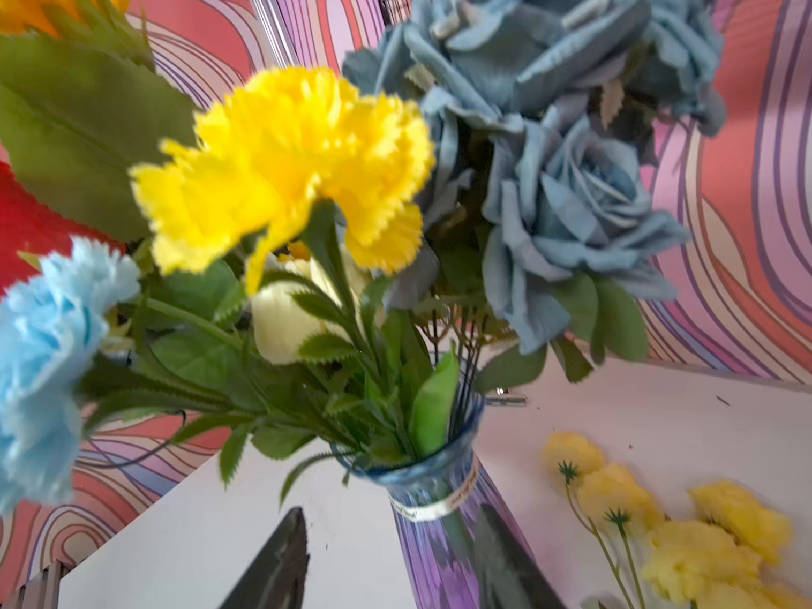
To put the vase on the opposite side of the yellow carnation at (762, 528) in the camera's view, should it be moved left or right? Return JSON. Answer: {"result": "right"}
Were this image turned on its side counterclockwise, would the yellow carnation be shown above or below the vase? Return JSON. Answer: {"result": "above"}
